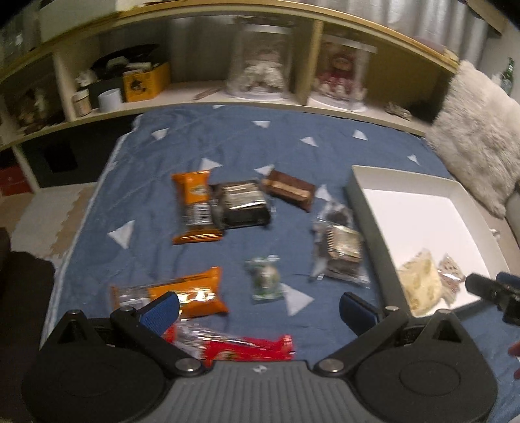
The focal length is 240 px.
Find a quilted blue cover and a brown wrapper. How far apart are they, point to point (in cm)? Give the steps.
Quilted blue cover: at (134, 190), depth ≈ 33.9 cm
Brown wrapper: at (286, 187), depth ≈ 37.7 cm
Gap in the image plane ≈ 23.8 cm
Depth gap = 37.7 - 33.9 = 3.8 cm
Total distance = √(gap in the image plane² + depth gap²) = √(23.8² + 3.8²) = 24.1 cm
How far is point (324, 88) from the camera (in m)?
0.587
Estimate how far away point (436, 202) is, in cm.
43.2
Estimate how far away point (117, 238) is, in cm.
28.3
